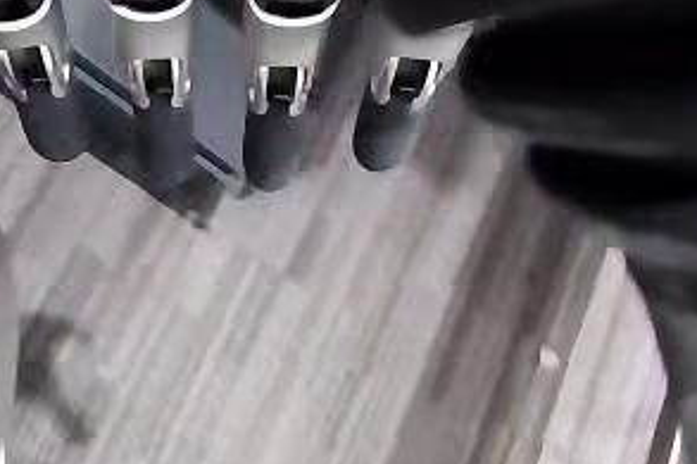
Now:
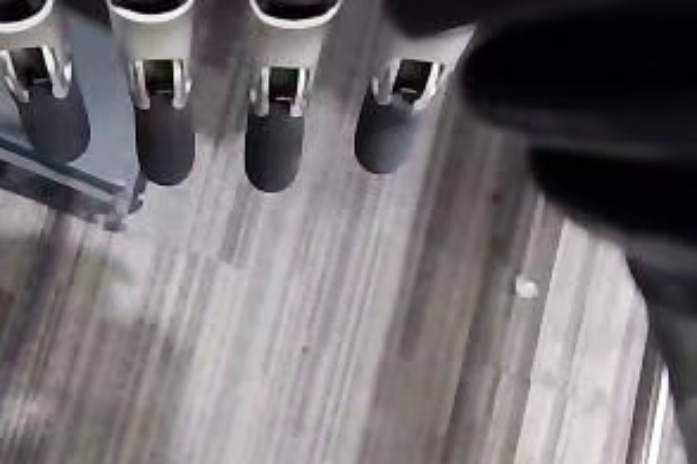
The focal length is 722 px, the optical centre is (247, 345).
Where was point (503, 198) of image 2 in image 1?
[537, 278]
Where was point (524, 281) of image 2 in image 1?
[547, 351]
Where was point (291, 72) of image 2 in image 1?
on the gripper
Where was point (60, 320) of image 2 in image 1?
[140, 297]
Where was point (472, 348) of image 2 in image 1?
[494, 405]
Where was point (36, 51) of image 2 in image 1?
on the gripper
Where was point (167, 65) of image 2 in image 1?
on the gripper
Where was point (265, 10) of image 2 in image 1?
on the gripper
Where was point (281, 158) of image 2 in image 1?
on the gripper
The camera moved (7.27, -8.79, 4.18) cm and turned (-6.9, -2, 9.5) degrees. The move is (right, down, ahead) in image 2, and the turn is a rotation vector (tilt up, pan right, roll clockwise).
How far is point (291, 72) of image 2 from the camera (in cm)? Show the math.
In image 1: it moves with the camera, so can't triangulate
Estimated depth ≈ 14.9 cm
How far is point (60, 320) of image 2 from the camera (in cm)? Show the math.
In image 1: (140, 297)
Lens distortion: small
Corrected for the turn = (140, 297) rotated by (6.9, 2, -9.5) degrees = (151, 226)
Parallax in y = 226 − 320 = -94 px
Pixels from centre = 226 − 345 = -119 px
Depth = (focal length × move down − pixels from centre × move ahead) ÷ parallax = (722 × (-8.79) − (-119) × 4.18) ÷ (-94) = (-6346.38 − (-497.42)) ÷ (-94) = -5848.96 ÷ (-94) = 62.2 cm
